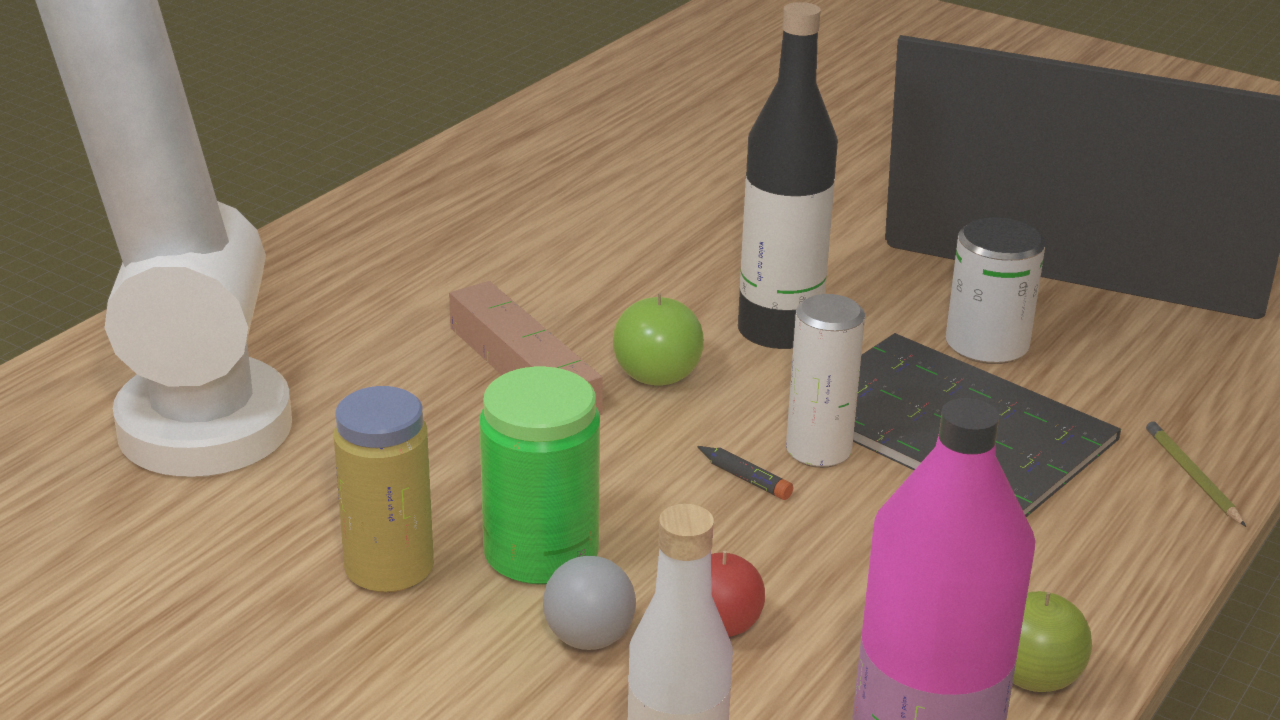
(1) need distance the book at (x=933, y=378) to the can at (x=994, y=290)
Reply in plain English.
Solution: My estimate is 0.3 feet.
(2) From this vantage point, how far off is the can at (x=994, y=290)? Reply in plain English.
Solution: About 5.1 feet.
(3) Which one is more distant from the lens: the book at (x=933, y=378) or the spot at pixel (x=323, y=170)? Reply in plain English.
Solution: The spot at pixel (x=323, y=170), it's more distant.
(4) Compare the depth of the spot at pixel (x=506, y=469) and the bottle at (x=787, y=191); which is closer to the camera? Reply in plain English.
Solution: The spot at pixel (x=506, y=469) is closer to the camera.
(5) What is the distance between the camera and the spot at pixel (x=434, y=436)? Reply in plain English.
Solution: Roughly 4.9 feet from the viewpoint.
